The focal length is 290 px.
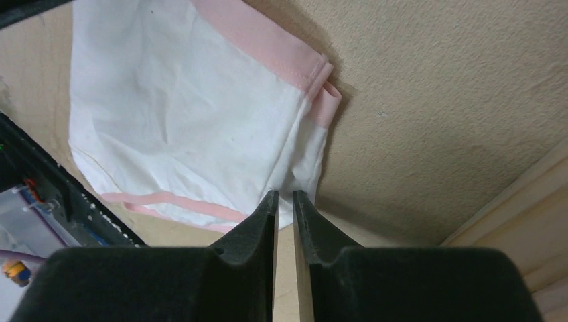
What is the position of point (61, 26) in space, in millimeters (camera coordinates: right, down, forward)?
(-152, -93, 191)

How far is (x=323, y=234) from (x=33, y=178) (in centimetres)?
41.3

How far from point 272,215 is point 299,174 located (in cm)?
4.0

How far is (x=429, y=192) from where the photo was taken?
115 millimetres

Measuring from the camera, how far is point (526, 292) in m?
0.03

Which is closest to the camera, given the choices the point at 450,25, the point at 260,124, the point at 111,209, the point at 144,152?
the point at 450,25

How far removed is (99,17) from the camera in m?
0.16

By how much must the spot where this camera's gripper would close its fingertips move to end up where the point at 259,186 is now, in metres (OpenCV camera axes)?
(-0.015, -0.004, 0.013)

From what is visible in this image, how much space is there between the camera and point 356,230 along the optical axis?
0.473 feet

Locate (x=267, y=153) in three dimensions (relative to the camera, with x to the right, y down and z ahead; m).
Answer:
(-0.011, -0.006, 0.148)

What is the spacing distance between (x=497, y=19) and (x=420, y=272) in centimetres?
8.4

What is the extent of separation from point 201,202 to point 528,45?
0.18 m

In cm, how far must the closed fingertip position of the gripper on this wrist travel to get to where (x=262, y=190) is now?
1.8

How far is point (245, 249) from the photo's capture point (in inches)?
2.93

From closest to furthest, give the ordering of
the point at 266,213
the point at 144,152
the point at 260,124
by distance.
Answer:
the point at 266,213
the point at 260,124
the point at 144,152

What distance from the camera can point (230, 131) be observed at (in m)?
0.16

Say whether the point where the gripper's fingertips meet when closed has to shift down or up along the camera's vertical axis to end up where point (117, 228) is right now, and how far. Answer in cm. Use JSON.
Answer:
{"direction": "down", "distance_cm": 5.2}

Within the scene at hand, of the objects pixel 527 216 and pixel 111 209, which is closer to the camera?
pixel 527 216

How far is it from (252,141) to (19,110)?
1.024 feet

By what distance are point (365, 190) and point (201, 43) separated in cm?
10.2

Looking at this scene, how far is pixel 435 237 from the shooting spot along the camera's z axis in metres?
0.12

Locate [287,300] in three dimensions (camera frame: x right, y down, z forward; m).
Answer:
(-0.002, 0.097, 0.209)

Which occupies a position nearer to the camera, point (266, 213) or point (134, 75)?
point (266, 213)

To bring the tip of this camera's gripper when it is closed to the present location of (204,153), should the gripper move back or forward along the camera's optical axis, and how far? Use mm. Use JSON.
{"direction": "forward", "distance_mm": 23}

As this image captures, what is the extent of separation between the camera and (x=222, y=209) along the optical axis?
0.19 meters

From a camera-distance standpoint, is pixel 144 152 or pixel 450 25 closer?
pixel 450 25

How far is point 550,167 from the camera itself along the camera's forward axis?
86 millimetres
